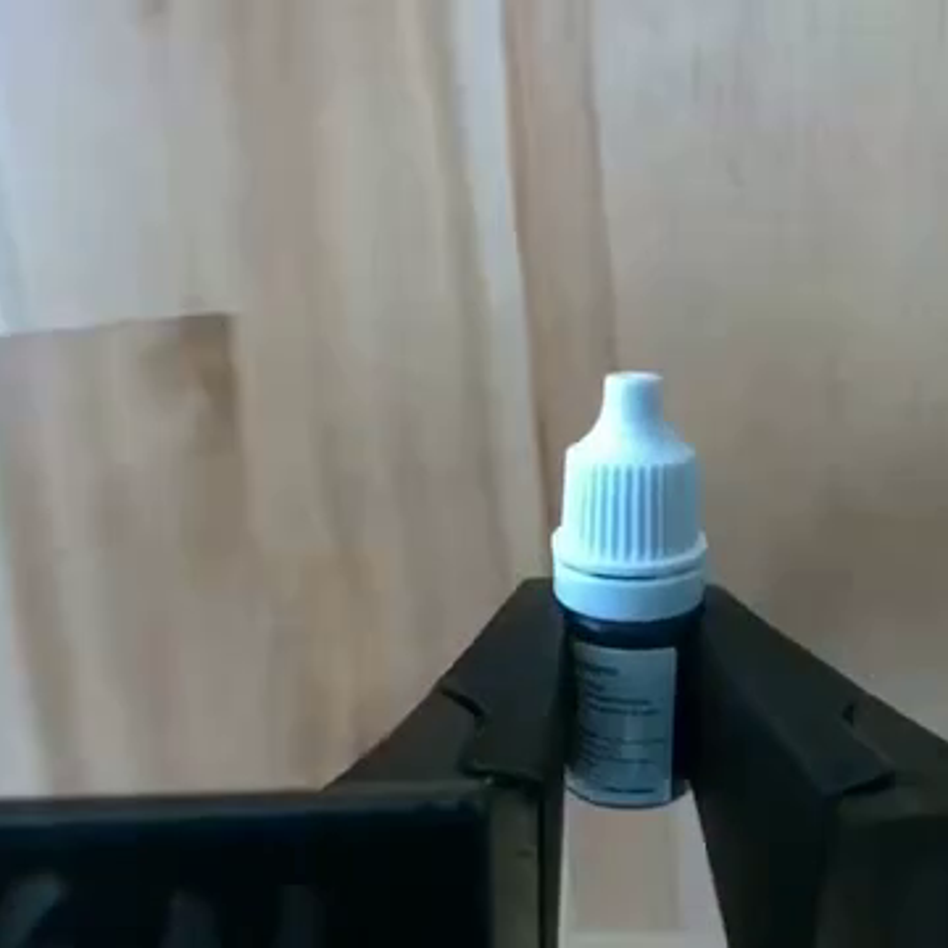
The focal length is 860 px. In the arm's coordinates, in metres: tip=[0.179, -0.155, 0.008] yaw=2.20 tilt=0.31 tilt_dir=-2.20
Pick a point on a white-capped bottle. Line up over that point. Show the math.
White-capped bottle: at (630, 593)
Going straight down, the gripper lands at: (642, 632)
Error right in the image ≈ -0.001 m
Error up in the image ≈ 0.009 m
Image right, in the arm's axes = (cos(yaw), sin(yaw)) = (cos(2.20), sin(2.20)) = (-0.589, 0.808)
Image up, in the arm's axes = (-sin(yaw), cos(yaw)) = (-0.808, -0.589)
Move = error right × image right + error up × image up = -0.001 × (-0.589, 0.808) + 0.009 × (-0.808, -0.589) = (-0.007, -0.006) m
Goal = tip + move = (0.179, -0.155) + (-0.007, -0.006) = (0.172, -0.161) m
Length of the move = √((-0.007)² + (-0.006)²) = 0.009 m
Lined up to begin with (within 0.02 m)? 0.009 < 0.02, so yes
